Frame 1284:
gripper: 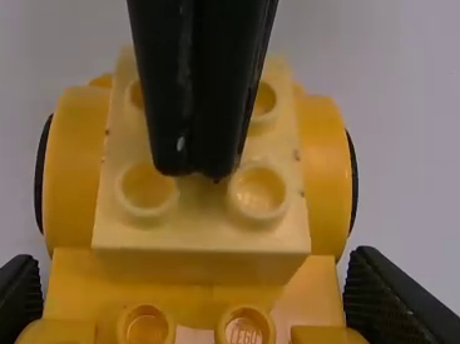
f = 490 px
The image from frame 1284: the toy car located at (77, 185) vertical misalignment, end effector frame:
up: 21 millimeters
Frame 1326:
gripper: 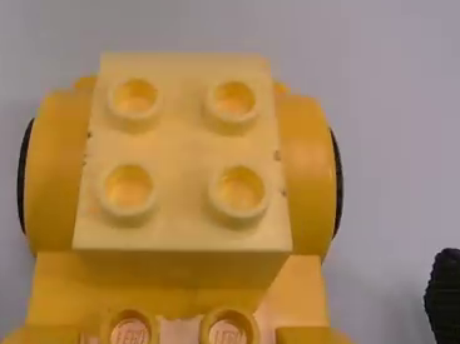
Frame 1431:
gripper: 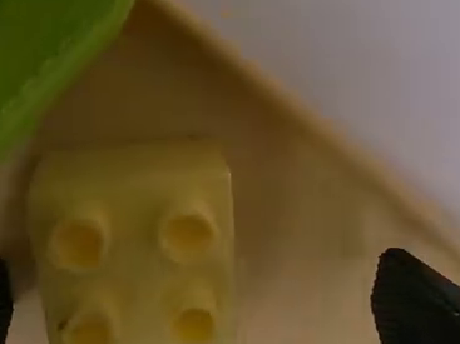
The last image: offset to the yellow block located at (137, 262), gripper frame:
left: 9 millimeters, up: 14 millimeters and back: 10 millimeters
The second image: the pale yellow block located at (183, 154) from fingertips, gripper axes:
left: 2 millimeters, up: 30 millimeters and back: 2 millimeters
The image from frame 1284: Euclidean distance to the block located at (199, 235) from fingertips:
26 millimeters
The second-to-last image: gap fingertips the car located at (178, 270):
19 millimeters
